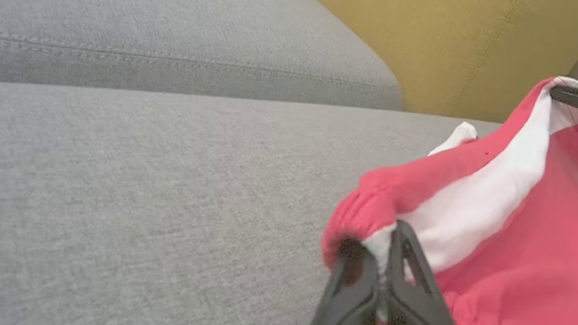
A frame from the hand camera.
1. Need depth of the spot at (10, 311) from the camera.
0.130 metres
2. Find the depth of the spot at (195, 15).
0.488 metres
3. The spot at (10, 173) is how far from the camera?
0.179 metres
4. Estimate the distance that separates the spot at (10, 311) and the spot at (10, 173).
0.067 metres
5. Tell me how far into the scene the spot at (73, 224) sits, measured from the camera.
0.164 metres
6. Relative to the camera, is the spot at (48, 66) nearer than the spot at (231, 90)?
yes
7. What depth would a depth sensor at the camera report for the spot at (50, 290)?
0.139 metres
